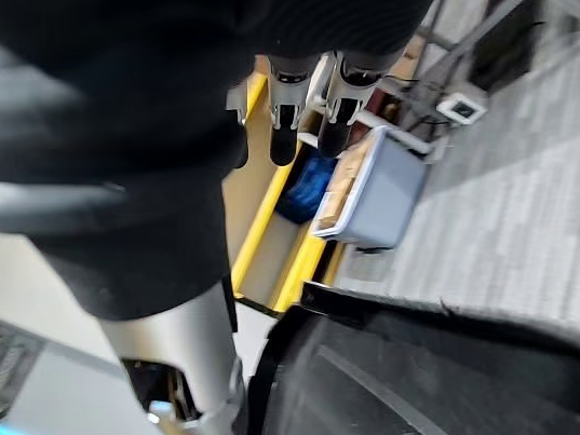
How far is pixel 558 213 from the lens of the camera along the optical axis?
0.90 meters

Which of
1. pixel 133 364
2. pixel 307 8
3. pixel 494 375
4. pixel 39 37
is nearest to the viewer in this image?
pixel 39 37

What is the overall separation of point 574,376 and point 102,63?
181 mm

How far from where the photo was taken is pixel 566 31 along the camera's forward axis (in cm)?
110.8

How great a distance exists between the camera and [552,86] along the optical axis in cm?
108.1

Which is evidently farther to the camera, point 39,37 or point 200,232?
point 200,232

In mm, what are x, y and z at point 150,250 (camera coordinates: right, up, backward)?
(-31, -7, -69)

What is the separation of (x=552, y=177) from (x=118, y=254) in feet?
3.86

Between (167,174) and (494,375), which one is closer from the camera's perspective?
(167,174)

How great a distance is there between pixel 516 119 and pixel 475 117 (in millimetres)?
245

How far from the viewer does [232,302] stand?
98 millimetres

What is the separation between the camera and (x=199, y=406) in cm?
9.1

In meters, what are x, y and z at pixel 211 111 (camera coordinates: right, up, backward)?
(-0.015, 0.020, -0.061)

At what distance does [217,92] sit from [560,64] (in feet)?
4.65

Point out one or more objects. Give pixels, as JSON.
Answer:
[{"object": "housing", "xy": [413, 396]}]

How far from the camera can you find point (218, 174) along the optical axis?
0.07m

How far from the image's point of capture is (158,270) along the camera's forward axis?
0.07m

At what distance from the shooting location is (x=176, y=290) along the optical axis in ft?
0.25
